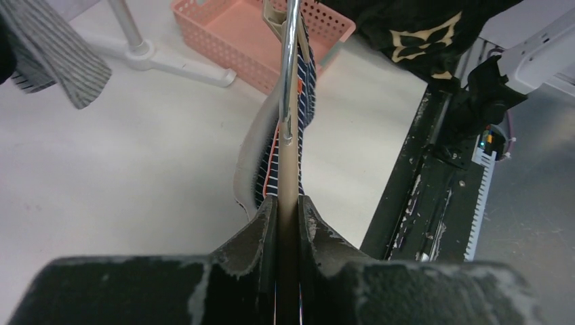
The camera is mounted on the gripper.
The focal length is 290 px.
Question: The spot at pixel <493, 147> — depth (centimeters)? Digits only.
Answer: 58.4

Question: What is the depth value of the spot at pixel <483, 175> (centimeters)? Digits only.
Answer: 54.9

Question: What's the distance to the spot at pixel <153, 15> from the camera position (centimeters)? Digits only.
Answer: 61.9

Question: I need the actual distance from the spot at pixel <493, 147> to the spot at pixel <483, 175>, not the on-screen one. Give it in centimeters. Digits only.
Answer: 7.9

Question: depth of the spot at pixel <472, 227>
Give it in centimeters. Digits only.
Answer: 49.9

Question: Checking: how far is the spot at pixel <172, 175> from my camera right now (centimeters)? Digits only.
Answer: 47.2

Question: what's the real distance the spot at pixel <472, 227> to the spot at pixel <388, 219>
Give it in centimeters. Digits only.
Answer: 15.0

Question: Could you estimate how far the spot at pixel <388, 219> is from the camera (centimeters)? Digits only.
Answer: 49.1

